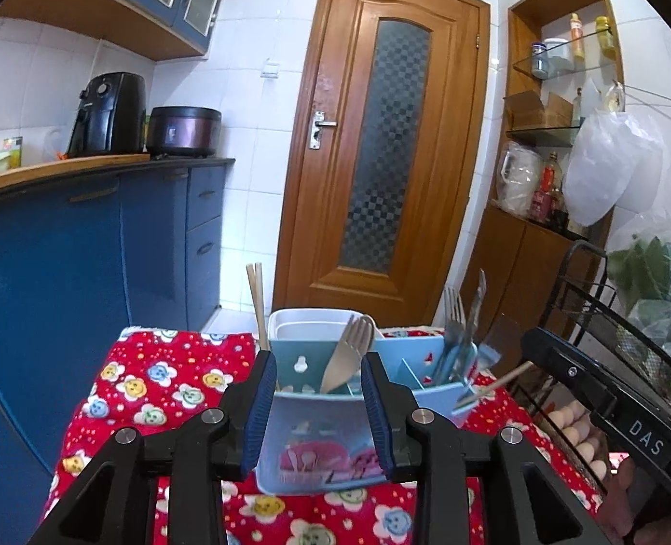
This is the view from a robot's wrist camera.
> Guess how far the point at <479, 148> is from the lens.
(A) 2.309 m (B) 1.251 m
(B) 1.251 m
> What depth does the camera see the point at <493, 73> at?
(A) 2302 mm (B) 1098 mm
(B) 1098 mm
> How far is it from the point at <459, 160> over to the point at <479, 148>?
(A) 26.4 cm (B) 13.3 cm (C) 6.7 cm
(B) 13.3 cm
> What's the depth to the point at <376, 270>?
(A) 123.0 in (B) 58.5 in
(B) 58.5 in
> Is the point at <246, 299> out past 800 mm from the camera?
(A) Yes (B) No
(A) Yes
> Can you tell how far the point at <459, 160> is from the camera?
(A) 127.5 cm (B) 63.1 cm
(A) 127.5 cm
